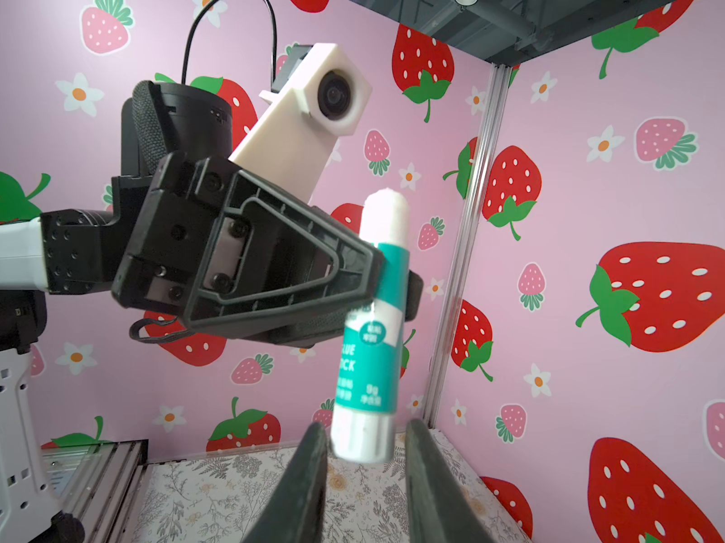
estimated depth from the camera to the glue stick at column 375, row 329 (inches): 4
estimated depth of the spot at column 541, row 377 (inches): 25
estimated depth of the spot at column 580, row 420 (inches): 22
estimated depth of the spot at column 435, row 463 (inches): 3
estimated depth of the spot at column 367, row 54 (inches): 27
